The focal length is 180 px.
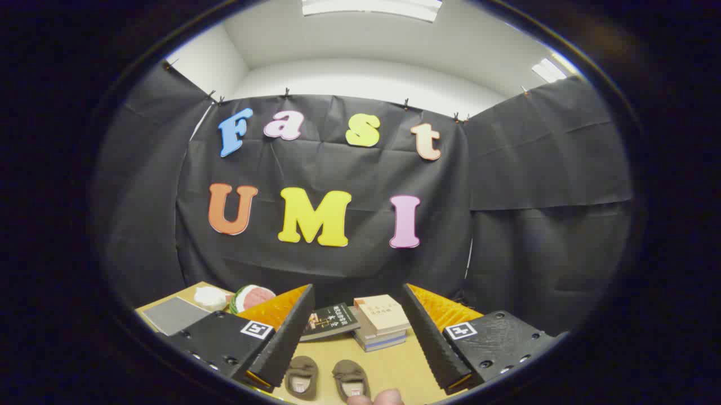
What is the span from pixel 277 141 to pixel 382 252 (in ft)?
2.897

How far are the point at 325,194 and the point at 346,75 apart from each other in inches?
43.20

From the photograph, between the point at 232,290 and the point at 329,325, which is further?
the point at 232,290

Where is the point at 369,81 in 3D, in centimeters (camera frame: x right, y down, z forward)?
(2.6, -106.2, 105.0)

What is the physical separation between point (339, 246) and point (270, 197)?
450 mm

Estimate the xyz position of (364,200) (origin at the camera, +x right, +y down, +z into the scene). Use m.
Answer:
(-0.008, -0.027, 0.902)

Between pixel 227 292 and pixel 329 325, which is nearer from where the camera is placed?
pixel 329 325

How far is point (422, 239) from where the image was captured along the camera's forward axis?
0.928 meters

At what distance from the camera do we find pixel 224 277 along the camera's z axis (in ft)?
2.282

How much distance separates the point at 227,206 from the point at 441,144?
1344 millimetres

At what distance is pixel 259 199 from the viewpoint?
81.5 cm

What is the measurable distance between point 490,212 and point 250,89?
1.935 meters

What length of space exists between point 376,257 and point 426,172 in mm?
602

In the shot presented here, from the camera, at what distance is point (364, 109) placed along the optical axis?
3.192 ft

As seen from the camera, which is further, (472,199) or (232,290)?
(472,199)

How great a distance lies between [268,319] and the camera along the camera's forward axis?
0.076 metres

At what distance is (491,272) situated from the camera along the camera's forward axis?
0.726 metres

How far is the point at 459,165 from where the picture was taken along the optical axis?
1.026 metres

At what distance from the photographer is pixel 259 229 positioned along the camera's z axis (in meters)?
0.795

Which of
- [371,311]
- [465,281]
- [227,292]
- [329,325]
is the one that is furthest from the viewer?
[465,281]

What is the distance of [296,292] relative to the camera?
0.122m

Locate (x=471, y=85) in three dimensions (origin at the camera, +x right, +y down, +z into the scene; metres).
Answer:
(1.075, -1.393, 1.175)

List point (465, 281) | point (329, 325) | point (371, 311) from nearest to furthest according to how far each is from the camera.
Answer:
point (329, 325) → point (371, 311) → point (465, 281)
